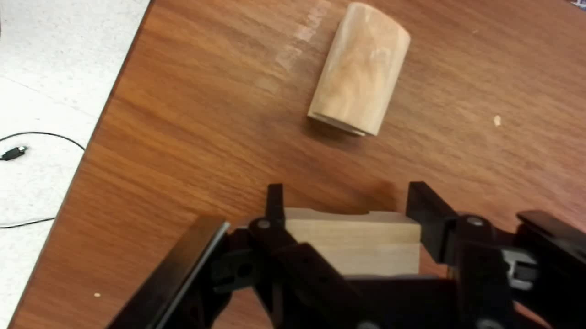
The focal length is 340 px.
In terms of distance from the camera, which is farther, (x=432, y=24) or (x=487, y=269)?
(x=432, y=24)

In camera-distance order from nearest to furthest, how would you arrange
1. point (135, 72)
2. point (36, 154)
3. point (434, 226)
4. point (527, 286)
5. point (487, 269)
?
point (487, 269) < point (527, 286) < point (434, 226) < point (135, 72) < point (36, 154)

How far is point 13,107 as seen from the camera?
93.7 cm

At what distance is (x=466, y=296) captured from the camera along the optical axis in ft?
0.252

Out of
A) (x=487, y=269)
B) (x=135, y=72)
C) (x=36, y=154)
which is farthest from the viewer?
(x=36, y=154)

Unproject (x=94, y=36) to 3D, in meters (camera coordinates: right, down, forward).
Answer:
(-0.545, -0.355, 0.922)

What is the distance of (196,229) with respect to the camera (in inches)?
4.54

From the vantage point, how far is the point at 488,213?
7.18 inches

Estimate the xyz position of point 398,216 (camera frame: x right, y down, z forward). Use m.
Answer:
(0.051, 0.025, 0.162)

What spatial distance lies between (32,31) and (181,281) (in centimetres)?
113.8

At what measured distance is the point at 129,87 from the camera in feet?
0.556

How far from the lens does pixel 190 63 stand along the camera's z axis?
0.559 feet

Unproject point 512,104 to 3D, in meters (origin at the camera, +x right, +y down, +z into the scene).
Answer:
(0.118, -0.033, 0.180)

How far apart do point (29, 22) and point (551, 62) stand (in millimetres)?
1171

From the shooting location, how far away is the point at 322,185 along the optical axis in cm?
17.7

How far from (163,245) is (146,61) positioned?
0.310 feet

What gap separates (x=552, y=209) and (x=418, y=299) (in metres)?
0.147

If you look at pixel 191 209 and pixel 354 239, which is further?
pixel 191 209

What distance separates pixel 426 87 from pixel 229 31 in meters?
0.107

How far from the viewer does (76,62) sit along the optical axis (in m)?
0.928

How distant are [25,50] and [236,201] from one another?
107.9 centimetres

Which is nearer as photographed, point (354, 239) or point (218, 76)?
point (354, 239)

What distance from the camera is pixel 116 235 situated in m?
0.173
